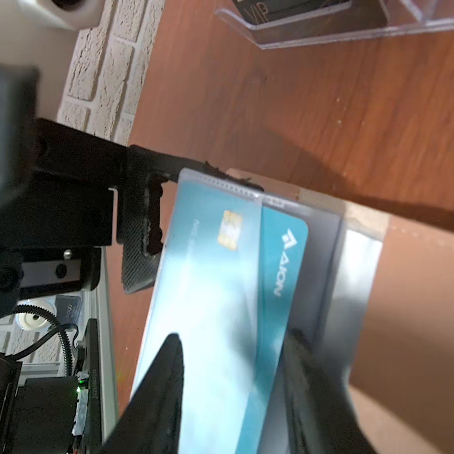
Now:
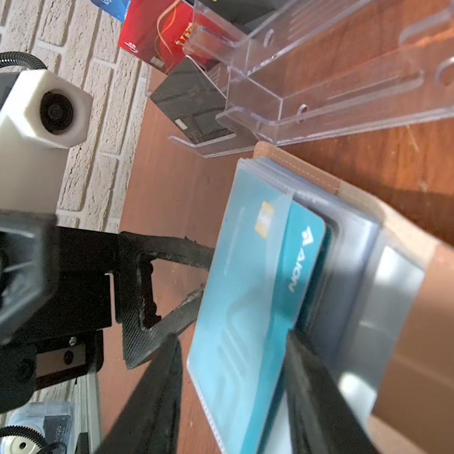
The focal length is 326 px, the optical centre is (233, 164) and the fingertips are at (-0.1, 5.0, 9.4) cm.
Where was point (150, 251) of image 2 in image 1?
[162, 171]
